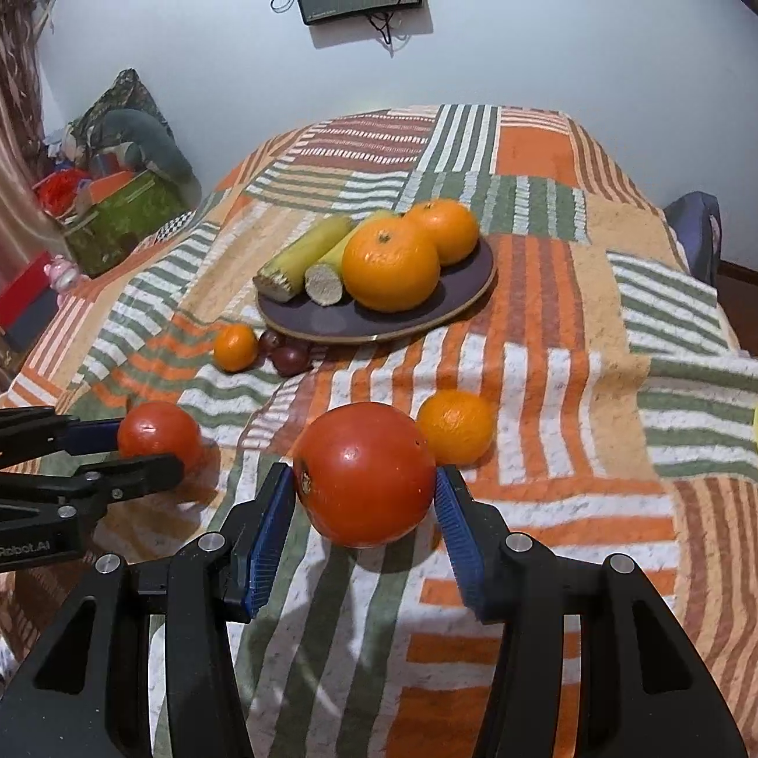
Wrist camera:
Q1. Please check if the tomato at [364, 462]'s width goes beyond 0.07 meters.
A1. no

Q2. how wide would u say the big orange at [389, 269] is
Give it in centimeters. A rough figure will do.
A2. 6

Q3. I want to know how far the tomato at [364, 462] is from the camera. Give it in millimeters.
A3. 102

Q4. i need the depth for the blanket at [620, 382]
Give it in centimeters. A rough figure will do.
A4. 16

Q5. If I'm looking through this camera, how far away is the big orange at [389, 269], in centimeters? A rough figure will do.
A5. 21

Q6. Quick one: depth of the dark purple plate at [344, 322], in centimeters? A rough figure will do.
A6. 25

